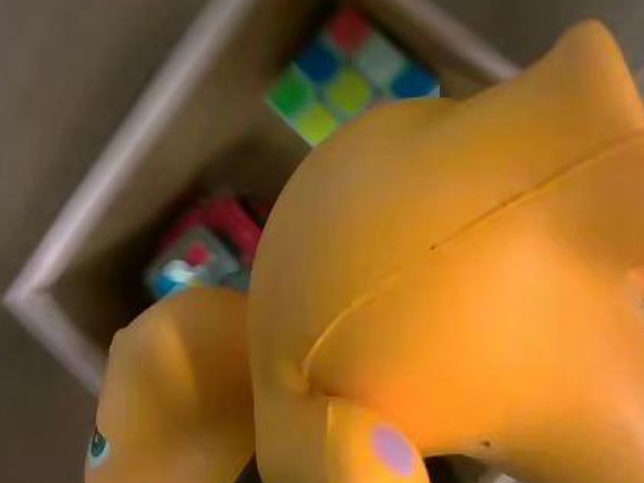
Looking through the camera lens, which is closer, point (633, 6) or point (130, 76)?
point (633, 6)

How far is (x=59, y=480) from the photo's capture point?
325 mm

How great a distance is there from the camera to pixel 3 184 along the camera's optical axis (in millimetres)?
323

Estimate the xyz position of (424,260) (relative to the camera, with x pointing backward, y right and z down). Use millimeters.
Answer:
(-66, 14, 3)

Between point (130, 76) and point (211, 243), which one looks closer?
point (211, 243)

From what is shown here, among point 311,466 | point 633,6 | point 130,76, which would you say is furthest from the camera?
point 130,76

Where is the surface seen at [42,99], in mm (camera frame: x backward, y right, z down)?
(-314, -169, -86)

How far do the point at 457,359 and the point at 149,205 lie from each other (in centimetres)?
19.5

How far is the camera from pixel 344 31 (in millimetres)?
211

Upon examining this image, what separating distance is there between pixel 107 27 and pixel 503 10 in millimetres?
223

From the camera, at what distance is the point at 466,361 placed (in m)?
0.067

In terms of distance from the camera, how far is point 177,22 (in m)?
0.290

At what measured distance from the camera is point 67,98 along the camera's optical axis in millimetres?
309

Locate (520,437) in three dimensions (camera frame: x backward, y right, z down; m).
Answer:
(-0.070, 0.029, 0.028)

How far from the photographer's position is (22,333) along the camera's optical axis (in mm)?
326

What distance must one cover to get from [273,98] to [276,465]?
0.179 metres

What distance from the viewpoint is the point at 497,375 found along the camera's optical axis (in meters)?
0.068

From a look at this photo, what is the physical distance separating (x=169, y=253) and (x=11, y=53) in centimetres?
19.8

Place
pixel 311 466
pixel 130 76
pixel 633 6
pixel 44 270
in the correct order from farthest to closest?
pixel 130 76
pixel 633 6
pixel 44 270
pixel 311 466

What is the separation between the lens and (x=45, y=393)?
1.063 feet

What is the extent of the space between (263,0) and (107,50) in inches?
5.69

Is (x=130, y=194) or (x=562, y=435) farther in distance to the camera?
(x=130, y=194)

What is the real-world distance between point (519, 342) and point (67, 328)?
7.53 inches
